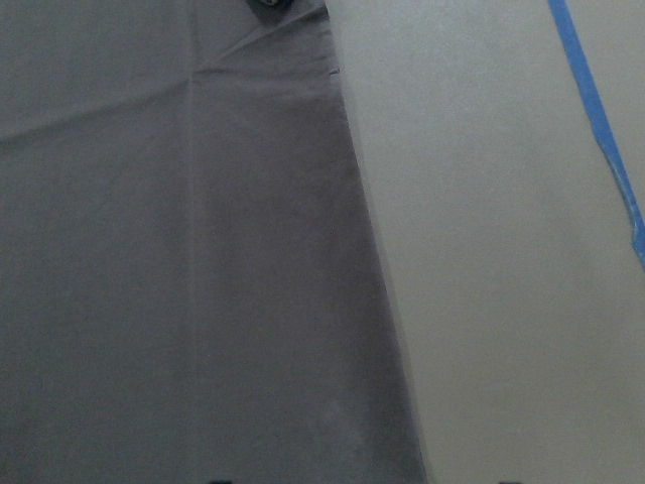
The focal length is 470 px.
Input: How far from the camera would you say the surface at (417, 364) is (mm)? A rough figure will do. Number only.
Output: 270
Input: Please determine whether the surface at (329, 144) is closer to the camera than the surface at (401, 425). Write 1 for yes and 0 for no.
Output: 0
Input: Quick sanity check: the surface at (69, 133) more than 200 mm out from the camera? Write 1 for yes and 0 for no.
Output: 1
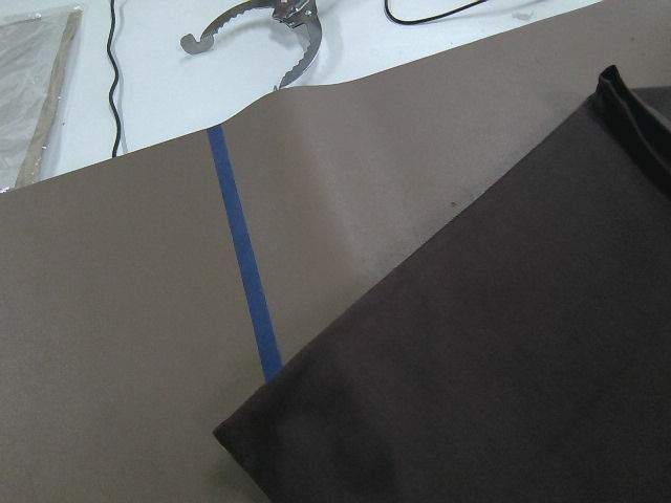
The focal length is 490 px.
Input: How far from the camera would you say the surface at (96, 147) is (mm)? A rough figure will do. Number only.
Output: 478
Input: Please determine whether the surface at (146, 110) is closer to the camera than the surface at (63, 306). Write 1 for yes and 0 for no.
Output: 0
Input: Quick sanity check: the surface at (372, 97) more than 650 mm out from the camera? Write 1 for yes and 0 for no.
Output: 0
